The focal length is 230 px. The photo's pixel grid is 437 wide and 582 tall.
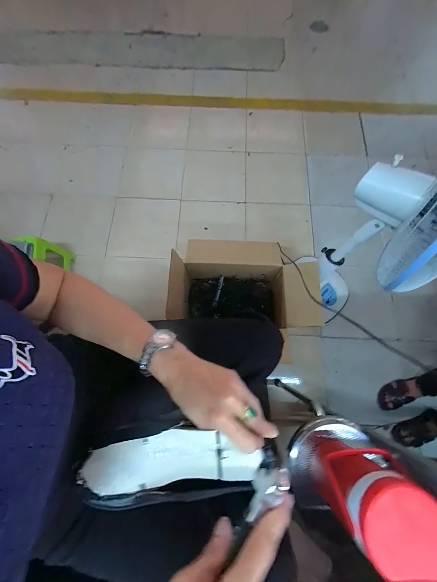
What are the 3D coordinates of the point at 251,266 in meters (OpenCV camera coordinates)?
(0.156, -0.118, 1.093)

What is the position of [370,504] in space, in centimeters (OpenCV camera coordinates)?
(25.2, 35.4, 38.1)

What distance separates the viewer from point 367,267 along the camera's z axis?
1350 millimetres

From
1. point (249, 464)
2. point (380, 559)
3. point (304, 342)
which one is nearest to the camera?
point (249, 464)

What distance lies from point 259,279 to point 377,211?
2.033 ft

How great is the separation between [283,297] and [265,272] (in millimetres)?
163

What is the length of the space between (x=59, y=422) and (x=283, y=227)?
152.2 cm

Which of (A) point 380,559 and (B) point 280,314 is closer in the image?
(A) point 380,559

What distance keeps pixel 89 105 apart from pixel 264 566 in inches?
89.48

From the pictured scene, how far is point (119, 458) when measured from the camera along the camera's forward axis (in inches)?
10.55

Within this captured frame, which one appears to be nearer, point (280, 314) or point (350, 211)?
point (280, 314)

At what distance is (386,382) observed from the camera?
3.706 ft

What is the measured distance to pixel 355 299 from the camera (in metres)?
1.422

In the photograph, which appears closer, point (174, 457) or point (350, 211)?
point (174, 457)

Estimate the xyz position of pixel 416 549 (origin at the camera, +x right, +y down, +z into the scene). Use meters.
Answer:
(0.316, 0.412, 0.366)

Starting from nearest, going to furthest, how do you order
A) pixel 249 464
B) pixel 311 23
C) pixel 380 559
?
pixel 249 464 < pixel 380 559 < pixel 311 23

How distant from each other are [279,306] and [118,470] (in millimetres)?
874

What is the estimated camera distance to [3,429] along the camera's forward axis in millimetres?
166

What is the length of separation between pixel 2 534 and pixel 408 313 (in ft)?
5.586

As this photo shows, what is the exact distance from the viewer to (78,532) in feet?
1.151

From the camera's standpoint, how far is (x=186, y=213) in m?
1.530

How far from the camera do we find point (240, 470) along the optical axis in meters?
0.263

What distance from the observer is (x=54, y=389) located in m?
0.202
